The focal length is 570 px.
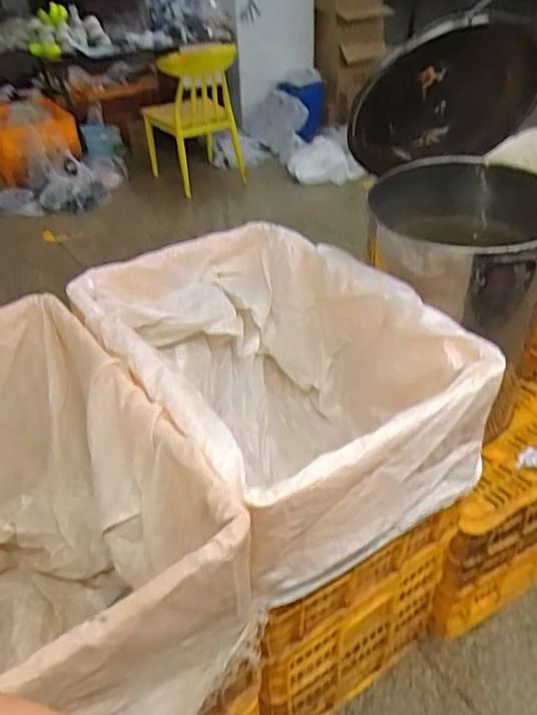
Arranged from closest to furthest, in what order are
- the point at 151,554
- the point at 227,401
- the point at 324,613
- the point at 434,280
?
the point at 151,554
the point at 324,613
the point at 434,280
the point at 227,401

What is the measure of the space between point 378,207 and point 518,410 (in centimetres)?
59.1

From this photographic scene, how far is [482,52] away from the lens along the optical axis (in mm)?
1012

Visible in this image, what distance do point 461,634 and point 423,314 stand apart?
2.722 feet

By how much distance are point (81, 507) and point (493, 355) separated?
721 mm

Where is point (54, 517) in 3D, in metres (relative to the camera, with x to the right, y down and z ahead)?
(-0.371, 0.277, 0.995)

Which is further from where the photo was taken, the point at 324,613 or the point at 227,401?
the point at 227,401

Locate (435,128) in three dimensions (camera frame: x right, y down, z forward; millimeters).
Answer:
(336, -462, 1158)

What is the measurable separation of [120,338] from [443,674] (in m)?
1.046

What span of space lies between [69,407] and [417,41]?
2.944ft

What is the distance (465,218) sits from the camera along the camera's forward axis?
4.176 ft

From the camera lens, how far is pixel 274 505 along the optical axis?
669mm

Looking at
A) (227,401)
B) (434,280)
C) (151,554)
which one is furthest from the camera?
(227,401)

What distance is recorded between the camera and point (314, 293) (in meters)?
1.193

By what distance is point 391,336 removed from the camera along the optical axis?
1056 mm

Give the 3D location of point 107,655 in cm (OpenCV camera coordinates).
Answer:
(-15.6, 28.8, 55.5)

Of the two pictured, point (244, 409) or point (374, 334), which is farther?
point (244, 409)

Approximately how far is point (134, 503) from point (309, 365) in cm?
57.2

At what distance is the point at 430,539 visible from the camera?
105.9cm

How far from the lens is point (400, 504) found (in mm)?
804

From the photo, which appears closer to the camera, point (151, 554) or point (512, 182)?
point (151, 554)

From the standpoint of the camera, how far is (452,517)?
110.2cm

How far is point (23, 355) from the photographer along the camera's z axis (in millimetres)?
1054
